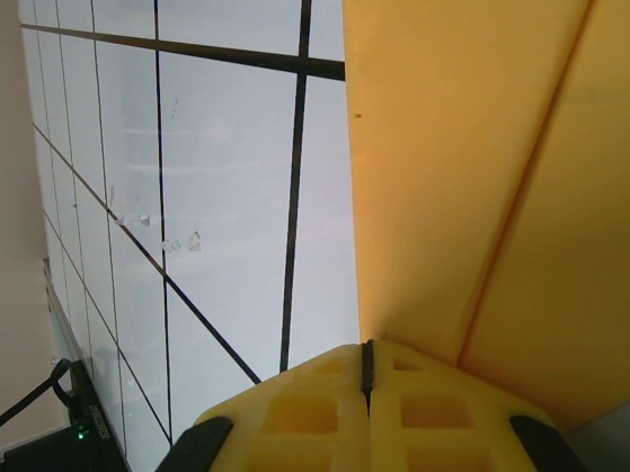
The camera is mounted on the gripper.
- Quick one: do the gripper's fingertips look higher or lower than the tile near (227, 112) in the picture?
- Lower.
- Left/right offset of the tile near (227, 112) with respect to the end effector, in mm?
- Left: 43 mm.
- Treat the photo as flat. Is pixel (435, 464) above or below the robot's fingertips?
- Below.
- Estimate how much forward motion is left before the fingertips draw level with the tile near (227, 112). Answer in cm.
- ~7 cm.
